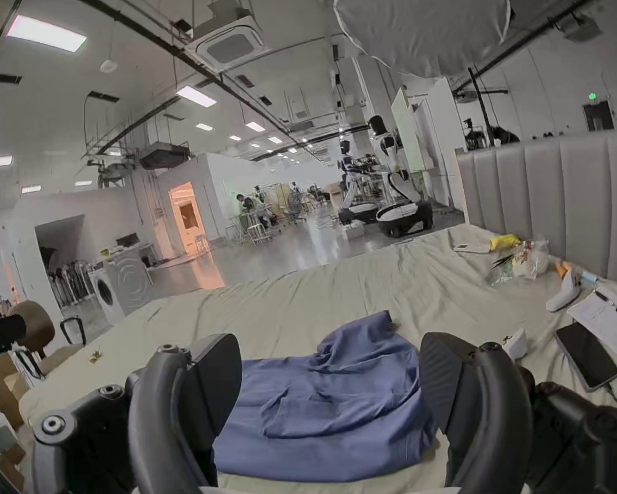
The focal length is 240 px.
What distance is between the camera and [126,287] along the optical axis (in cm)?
226.1

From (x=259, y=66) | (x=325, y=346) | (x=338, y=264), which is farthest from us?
(x=259, y=66)

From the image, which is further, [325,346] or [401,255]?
[401,255]

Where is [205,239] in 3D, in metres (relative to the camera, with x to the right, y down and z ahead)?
(-3.272, -0.205, 7.167)

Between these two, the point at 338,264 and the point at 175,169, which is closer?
the point at 338,264

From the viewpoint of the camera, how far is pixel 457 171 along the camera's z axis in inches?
38.25

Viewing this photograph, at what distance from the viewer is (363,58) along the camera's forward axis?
488.3 centimetres

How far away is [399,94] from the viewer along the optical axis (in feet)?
10.964

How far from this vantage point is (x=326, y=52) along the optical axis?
555.4 cm

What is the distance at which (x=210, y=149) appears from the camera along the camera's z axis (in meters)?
7.358

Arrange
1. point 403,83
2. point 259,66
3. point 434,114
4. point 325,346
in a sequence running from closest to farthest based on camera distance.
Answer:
point 325,346
point 434,114
point 403,83
point 259,66

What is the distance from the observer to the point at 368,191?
4218mm

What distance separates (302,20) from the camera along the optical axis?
4.100m

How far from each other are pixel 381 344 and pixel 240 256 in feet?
15.388

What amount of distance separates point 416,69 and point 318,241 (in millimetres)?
3296

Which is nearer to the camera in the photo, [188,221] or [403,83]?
[403,83]

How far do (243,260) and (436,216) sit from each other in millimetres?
3389

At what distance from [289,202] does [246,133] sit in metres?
3.049

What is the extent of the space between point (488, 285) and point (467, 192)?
24.25 inches

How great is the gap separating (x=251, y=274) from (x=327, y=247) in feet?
3.860

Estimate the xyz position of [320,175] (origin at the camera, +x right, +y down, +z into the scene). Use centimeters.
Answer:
(35.2, -224.4, 727.4)

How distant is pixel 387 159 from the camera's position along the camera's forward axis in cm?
265.8

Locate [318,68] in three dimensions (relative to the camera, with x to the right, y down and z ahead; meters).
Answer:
(0.208, -5.694, 6.267)
